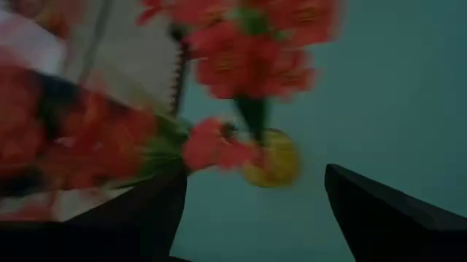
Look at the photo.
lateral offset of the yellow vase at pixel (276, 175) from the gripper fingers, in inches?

right by 1.4

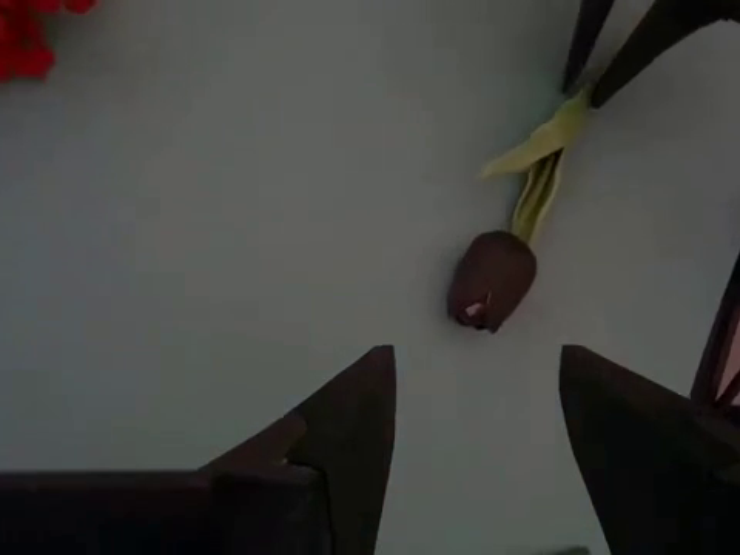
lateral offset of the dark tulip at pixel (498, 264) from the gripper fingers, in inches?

right by 0.7

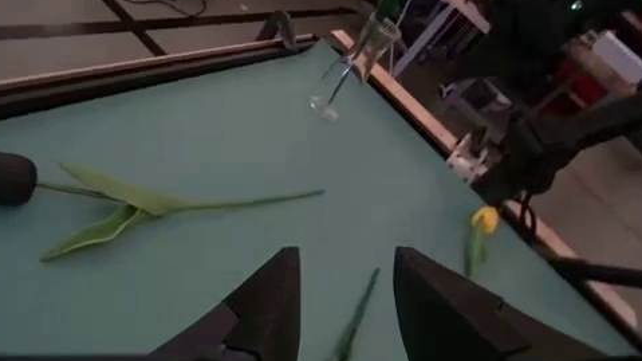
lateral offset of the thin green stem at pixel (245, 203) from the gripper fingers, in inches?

left by 2.9

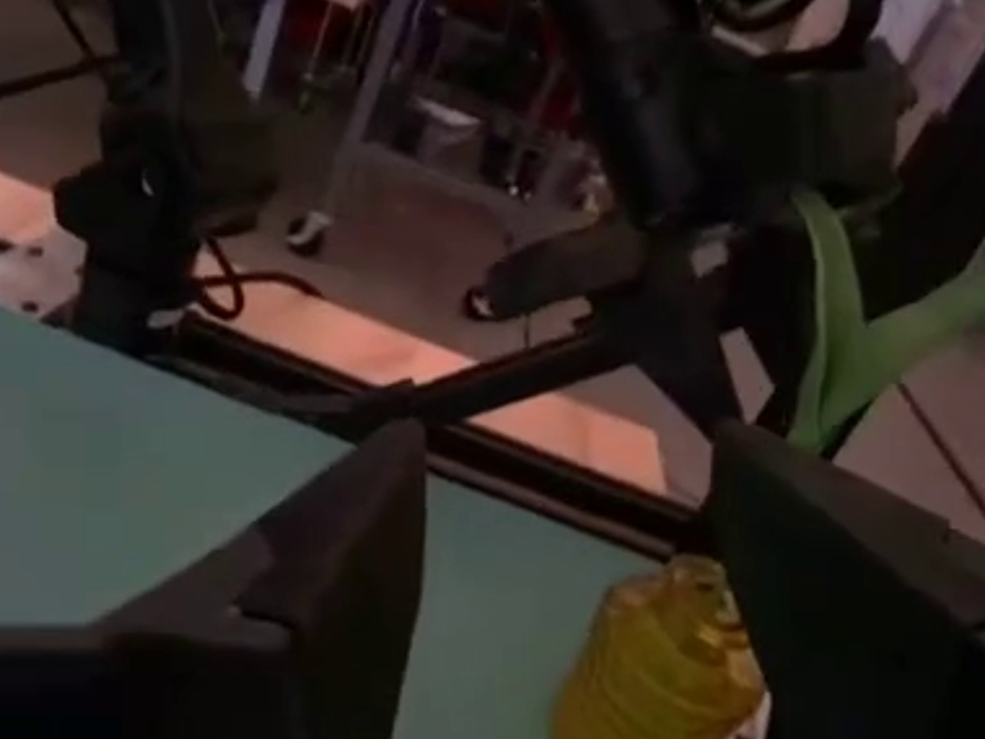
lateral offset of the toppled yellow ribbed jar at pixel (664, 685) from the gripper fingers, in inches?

right by 2.1

